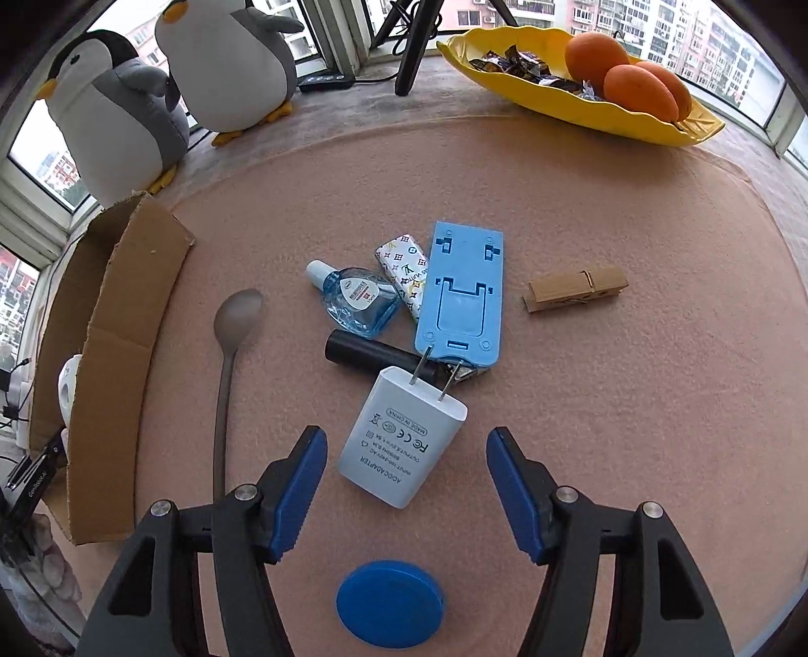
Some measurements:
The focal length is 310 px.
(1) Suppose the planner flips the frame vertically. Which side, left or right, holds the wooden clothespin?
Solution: right
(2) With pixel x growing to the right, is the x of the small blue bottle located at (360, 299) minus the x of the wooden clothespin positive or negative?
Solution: negative
